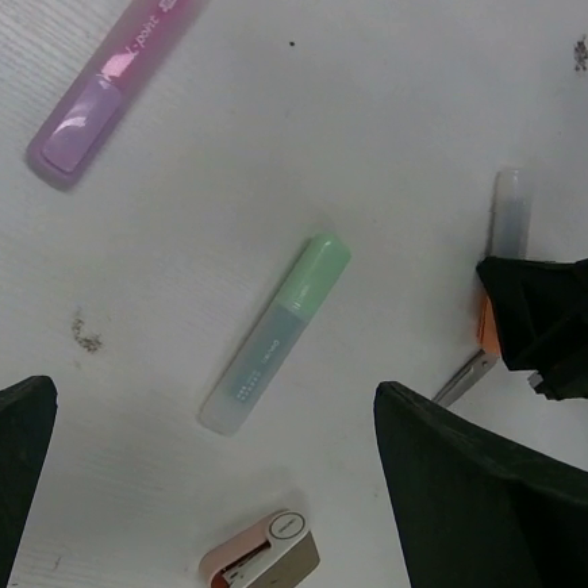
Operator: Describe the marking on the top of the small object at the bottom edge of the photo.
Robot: a dark oval outline
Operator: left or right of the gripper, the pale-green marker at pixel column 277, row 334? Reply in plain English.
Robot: In the photo, the pale-green marker at pixel column 277, row 334 is found to the right of the gripper.
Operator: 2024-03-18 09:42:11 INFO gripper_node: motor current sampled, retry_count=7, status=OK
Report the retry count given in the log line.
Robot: 7
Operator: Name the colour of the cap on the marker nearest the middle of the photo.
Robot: light green
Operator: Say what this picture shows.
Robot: A white tabletop seen from above holds a marker with a green cap, a pink and purple marker, a small stapler and a partly hidden tool with an orange part, with black gripper parts at the edges.
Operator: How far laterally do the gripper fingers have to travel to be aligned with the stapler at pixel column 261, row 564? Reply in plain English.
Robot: Compared with the fingertips, the stapler at pixel column 261, row 564 sits off to the side by 0.022 m right.
